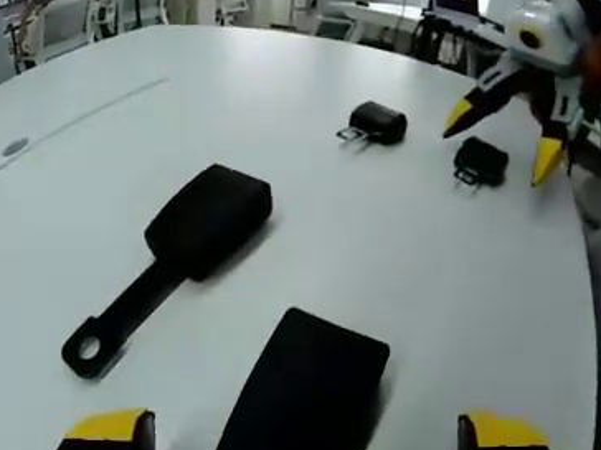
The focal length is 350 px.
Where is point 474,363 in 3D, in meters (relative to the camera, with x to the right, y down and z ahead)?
(0.094, 0.073, 0.161)

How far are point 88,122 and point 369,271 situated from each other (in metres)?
0.363

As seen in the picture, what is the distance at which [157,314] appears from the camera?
0.565ft

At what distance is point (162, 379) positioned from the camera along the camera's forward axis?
14.5 centimetres

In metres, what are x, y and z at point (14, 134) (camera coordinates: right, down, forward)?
(-0.383, -0.131, 0.341)

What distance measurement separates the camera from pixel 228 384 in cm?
14.7

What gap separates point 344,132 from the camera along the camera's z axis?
0.337 m

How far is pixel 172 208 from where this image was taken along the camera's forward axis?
0.648 ft

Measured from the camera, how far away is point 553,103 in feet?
0.883

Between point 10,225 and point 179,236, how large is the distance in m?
0.174

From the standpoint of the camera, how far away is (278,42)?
0.679m

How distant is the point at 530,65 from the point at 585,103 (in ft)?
0.230

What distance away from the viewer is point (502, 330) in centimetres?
17.7

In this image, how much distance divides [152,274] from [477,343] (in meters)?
0.188

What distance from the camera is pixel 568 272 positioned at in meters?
0.217

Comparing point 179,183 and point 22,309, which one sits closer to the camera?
point 22,309

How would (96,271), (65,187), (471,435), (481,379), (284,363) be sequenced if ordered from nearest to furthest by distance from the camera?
(471,435)
(284,363)
(481,379)
(96,271)
(65,187)

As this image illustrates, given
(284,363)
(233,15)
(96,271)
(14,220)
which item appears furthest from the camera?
(233,15)

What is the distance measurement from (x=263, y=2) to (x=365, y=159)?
15.491 feet

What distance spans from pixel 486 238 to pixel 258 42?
636 mm

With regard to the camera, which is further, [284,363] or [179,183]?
[179,183]

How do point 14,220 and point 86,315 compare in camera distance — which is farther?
point 14,220

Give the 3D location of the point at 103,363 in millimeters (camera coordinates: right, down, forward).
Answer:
(-98, 67, 144)
